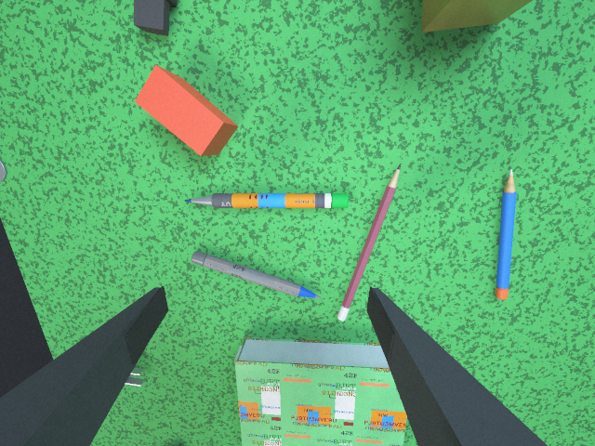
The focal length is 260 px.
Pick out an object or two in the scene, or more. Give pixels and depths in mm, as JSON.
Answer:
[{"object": "pencil", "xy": [369, 245], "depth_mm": 199}, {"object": "pen", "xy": [251, 275], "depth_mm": 210}, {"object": "block", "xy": [185, 112], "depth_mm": 159}, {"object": "book", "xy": [317, 394], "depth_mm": 215}]

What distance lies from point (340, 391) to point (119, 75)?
0.289 m

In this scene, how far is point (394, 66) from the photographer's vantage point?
6.76 inches

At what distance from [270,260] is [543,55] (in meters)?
0.227

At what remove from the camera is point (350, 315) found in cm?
22.5

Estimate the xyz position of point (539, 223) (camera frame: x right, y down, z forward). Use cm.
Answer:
(17.6, 0.0, 19.3)

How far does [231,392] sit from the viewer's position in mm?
259

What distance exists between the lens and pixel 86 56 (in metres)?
0.183

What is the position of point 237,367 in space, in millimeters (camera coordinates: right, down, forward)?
(-48, 117, 214)

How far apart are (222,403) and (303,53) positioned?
31.5 centimetres

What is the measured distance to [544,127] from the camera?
175 mm

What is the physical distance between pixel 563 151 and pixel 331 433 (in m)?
0.277

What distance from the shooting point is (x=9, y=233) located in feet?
0.745

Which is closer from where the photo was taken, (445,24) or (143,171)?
(445,24)

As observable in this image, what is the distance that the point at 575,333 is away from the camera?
0.704 feet

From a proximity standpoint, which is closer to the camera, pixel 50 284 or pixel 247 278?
pixel 247 278

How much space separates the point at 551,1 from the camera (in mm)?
157

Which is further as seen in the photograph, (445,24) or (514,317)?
(514,317)
